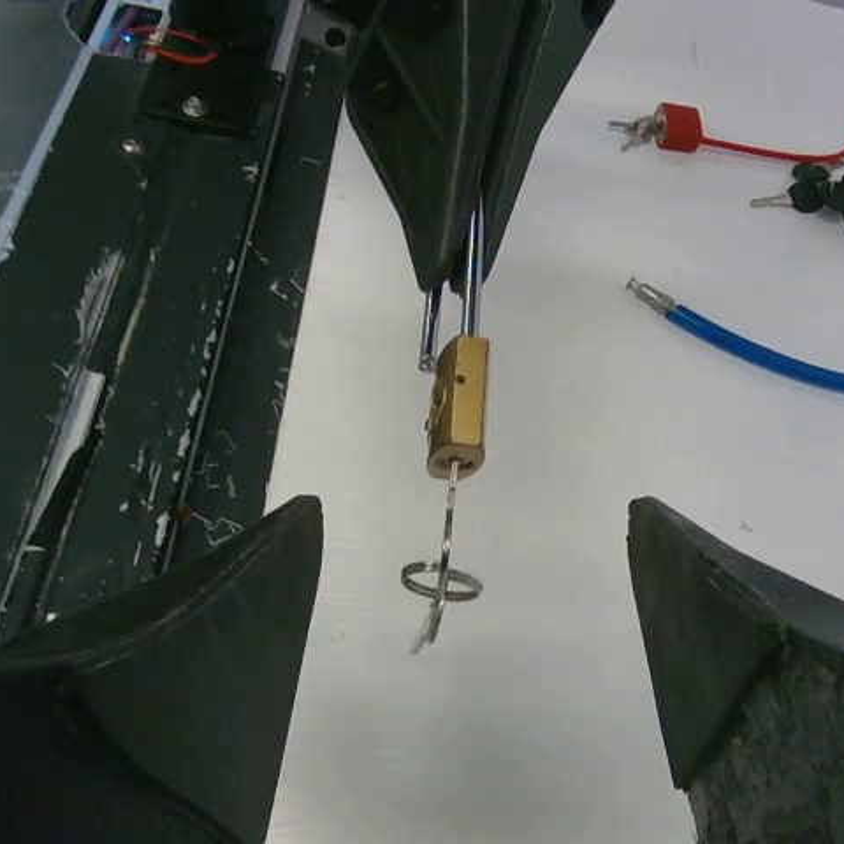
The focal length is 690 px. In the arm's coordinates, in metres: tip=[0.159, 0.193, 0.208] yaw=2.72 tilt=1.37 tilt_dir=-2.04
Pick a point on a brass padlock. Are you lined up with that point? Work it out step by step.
Brass padlock: at (458, 414)
Going straight down, the gripper lands at: (391, 665)
Gap right in the picture ≈ -0.006 m, ignoring height (the point only appears right of the landing spot because of the viewpoint)
Gap up in the picture ≈ 0.018 m
Picture right, in the arm's axes = (cos(yaw), sin(yaw)) = (cos(2.72), sin(2.72)) = (-0.912, 0.409)
Picture up, in the arm's axes = (-sin(yaw), cos(yaw)) = (-0.409, -0.912)
Move = gap right · picture right + gap up · picture up = -0.006 · (-0.912, 0.409) + 0.018 · (-0.409, -0.912) = (-0.002, -0.019) m
Goal = tip + move = (0.159, 0.193) + (-0.002, -0.019) = (0.157, 0.174) m
Length of the move = √((-0.002)² + (-0.019)²) = 0.019 m
Lined up (within 0.02 m)? 0.019 < 0.02, so yes
